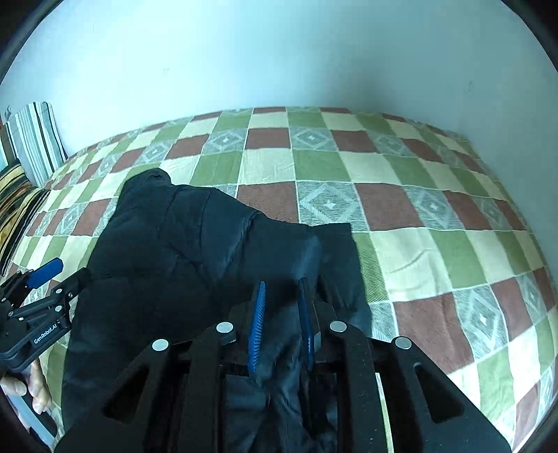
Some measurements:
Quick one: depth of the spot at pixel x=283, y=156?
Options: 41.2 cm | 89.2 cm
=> 41.2 cm
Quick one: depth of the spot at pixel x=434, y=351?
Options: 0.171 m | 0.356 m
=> 0.171 m
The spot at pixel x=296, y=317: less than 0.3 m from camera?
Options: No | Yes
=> Yes
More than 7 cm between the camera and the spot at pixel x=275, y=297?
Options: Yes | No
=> Yes
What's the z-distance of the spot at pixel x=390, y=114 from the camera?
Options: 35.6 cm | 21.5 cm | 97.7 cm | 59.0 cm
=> 59.0 cm
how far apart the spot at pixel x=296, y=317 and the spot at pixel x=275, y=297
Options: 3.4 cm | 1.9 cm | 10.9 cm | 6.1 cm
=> 1.9 cm
